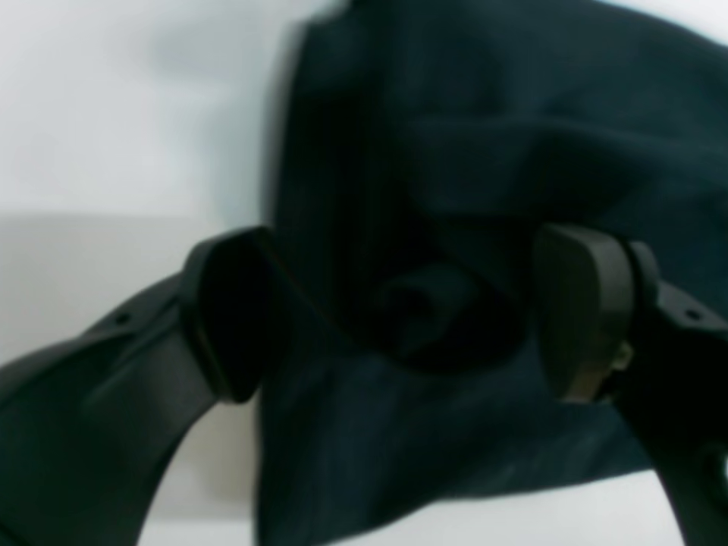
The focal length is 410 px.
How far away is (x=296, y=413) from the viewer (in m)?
0.12

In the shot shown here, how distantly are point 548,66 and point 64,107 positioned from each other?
5.33 inches

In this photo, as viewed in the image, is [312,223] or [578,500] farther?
[578,500]

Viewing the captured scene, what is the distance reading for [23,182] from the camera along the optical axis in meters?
0.12

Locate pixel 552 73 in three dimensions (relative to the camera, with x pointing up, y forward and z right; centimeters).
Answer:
(5.8, 11.5, 5.5)

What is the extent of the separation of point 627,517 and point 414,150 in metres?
0.18

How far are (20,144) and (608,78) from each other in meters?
0.17

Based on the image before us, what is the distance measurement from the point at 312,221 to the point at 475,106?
0.179ft

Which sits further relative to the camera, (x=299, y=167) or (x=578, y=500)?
(x=578, y=500)

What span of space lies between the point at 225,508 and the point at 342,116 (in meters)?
0.13

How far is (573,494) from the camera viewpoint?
16.0 cm

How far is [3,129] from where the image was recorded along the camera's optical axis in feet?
0.40

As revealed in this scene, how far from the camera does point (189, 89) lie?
125 mm

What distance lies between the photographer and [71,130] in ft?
0.40

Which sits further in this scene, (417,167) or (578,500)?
(578,500)

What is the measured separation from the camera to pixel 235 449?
0.14m

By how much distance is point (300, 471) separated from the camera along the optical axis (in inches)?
4.63

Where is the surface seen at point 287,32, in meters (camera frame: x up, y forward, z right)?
(0.071, 0.126, -0.022)

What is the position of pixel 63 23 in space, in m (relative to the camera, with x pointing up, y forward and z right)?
(0.066, 0.119, -0.079)

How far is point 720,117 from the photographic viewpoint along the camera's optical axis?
12.2cm
